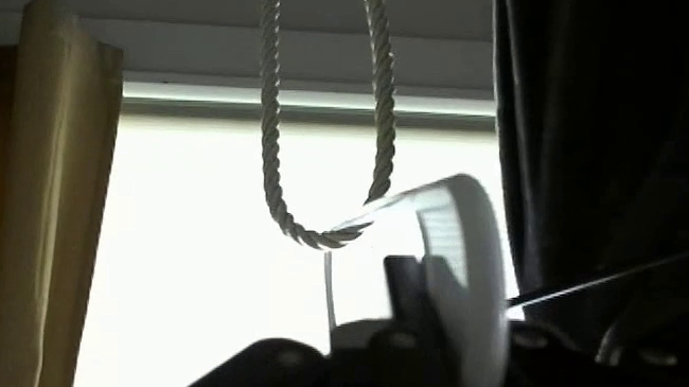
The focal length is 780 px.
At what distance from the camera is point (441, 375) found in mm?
119

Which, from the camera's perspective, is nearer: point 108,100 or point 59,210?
point 59,210

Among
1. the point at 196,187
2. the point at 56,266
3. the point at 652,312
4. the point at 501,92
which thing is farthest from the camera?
the point at 196,187

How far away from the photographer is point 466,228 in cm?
13.5

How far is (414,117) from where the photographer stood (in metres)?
1.491

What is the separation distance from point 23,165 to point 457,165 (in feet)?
2.516

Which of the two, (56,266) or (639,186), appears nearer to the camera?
(639,186)

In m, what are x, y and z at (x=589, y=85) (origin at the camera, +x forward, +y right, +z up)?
(0.516, 0.155, 0.069)

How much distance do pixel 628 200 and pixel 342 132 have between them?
968mm

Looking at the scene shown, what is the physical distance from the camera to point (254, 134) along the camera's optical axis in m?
1.391

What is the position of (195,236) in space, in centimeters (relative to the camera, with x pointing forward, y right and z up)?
(128.5, -25.1, -7.3)

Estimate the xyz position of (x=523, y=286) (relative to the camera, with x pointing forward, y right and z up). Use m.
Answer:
(0.551, 0.123, -0.065)

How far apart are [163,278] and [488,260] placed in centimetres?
116.5

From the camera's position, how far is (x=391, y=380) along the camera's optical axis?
116 millimetres

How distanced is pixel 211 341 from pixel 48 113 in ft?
1.423

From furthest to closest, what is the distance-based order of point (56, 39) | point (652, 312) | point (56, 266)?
1. point (56, 39)
2. point (56, 266)
3. point (652, 312)

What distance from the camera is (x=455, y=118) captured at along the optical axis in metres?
1.503

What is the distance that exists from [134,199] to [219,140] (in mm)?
188

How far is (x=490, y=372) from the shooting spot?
0.400 feet

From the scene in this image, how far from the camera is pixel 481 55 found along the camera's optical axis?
1.580 metres

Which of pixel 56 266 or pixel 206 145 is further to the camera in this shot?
pixel 206 145

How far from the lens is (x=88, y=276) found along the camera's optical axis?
3.702ft

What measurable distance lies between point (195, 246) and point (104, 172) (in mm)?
192
